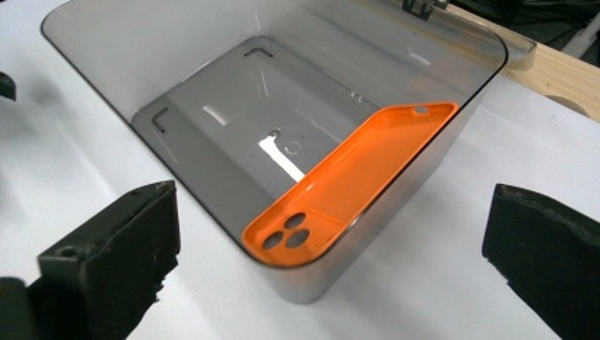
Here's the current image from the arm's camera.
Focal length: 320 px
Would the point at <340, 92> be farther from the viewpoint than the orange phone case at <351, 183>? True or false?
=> True.
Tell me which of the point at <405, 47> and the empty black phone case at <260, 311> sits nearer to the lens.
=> I can't answer that: there isn't an empty black phone case in the photo.
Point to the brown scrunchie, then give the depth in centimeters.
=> I don't see a brown scrunchie.
